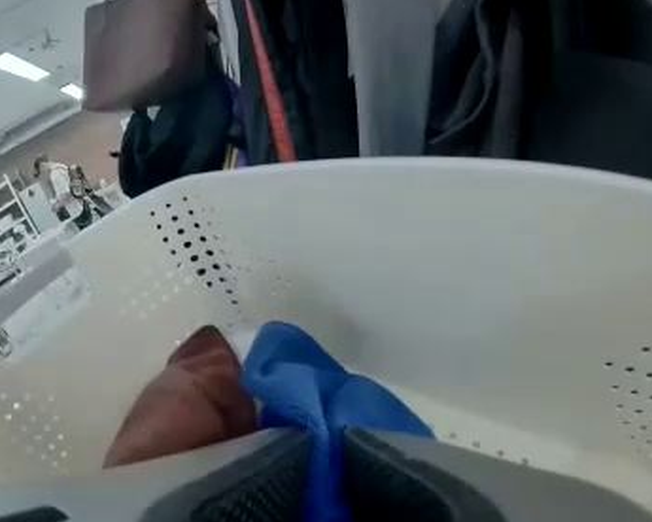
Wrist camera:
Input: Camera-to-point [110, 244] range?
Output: 15.9 cm
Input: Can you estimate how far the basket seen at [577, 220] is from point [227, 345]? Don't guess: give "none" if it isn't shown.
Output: 21.9 cm
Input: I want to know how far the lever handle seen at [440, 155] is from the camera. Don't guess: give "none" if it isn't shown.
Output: none
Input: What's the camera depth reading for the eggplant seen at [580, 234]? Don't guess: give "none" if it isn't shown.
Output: none
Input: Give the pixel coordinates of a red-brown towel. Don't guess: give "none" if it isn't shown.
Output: [178, 398]
